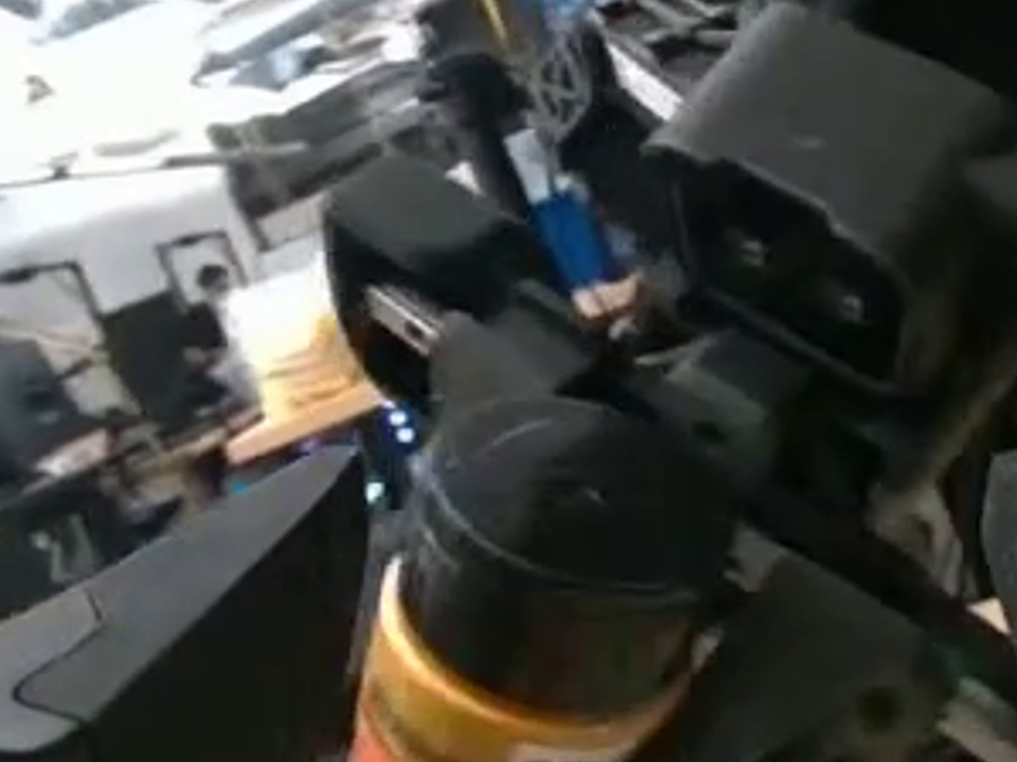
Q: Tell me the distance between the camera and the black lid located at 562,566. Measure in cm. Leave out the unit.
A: 13
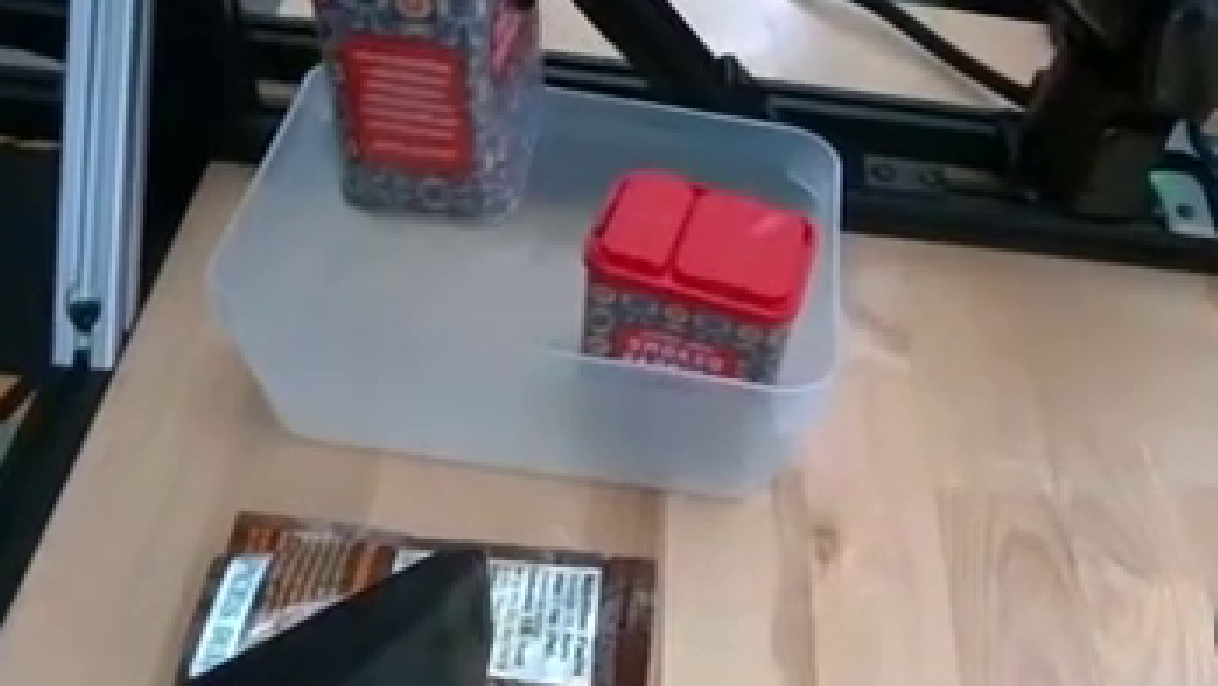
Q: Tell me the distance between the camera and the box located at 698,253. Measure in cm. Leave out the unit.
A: 33
